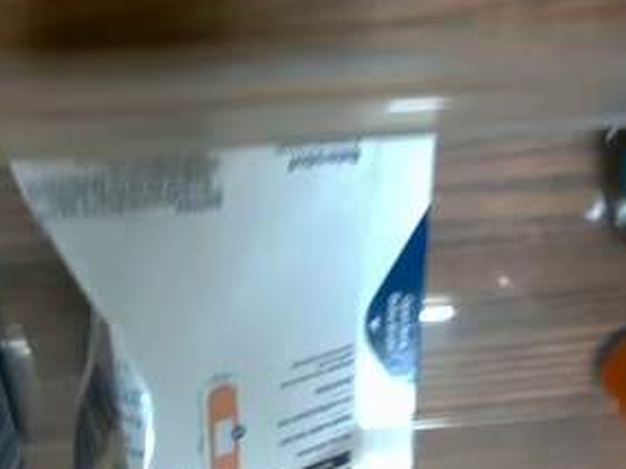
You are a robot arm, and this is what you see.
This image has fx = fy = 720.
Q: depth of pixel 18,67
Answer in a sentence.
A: The depth is 163 millimeters.
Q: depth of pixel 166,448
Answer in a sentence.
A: The depth is 133 millimeters.
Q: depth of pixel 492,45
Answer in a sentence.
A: The depth is 174 millimeters.
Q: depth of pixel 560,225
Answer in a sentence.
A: The depth is 194 millimeters.
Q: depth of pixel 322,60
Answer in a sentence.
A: The depth is 170 millimeters.
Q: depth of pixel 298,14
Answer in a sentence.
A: The depth is 166 millimeters.
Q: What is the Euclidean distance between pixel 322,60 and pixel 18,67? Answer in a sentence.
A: I get 71 millimeters.
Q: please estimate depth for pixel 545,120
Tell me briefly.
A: Close to 182 millimeters.
